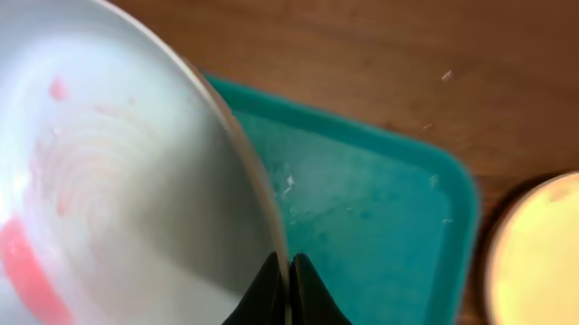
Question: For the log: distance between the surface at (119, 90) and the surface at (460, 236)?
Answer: about 24.6 centimetres

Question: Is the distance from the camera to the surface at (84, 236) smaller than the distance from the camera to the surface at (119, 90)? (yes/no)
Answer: no

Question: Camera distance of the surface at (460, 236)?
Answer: about 22.7 centimetres

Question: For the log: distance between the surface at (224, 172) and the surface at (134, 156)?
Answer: about 4.2 centimetres

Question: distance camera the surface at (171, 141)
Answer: about 11.1 centimetres

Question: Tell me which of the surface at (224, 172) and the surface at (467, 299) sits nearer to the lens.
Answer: the surface at (224, 172)

